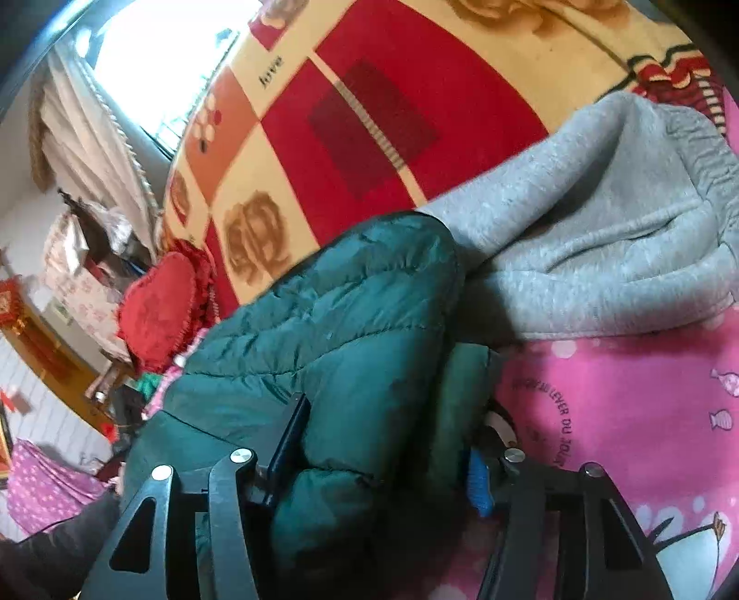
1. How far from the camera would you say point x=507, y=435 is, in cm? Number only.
10.6
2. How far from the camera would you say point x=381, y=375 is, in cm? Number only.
8.7
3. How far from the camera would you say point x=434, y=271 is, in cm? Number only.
11.1
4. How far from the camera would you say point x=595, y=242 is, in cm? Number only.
11.2
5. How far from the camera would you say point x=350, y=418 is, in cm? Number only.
8.3
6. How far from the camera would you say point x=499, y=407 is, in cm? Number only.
12.1
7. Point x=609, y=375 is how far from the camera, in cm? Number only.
9.1
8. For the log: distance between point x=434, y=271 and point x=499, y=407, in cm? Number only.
6.9
